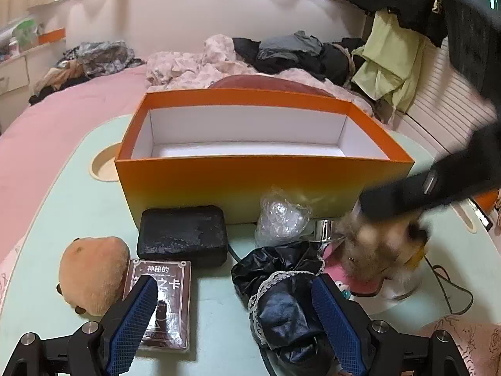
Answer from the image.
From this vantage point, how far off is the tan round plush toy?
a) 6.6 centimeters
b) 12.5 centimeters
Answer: b) 12.5 centimeters
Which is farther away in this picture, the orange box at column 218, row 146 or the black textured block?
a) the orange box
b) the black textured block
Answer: a) the orange box
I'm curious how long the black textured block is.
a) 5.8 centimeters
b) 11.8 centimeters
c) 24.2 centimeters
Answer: a) 5.8 centimeters
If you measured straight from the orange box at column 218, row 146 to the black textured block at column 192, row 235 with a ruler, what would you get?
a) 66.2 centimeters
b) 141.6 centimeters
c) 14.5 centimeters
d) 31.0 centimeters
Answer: c) 14.5 centimeters
